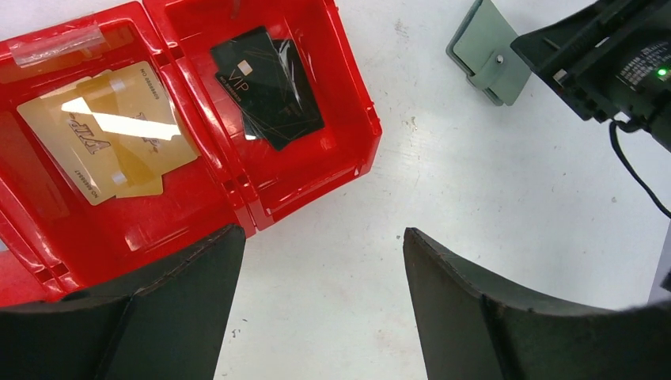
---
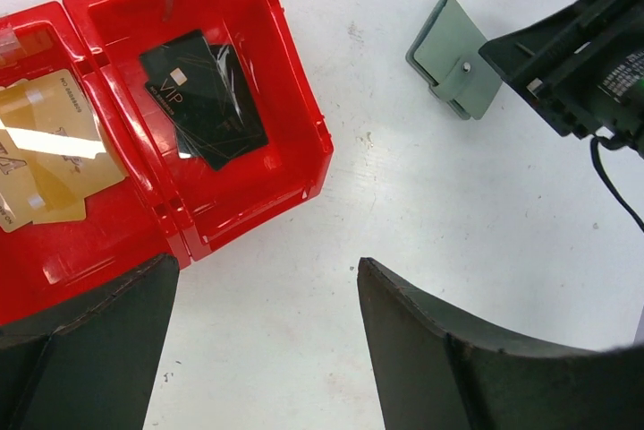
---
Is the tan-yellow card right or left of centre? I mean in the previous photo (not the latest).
left
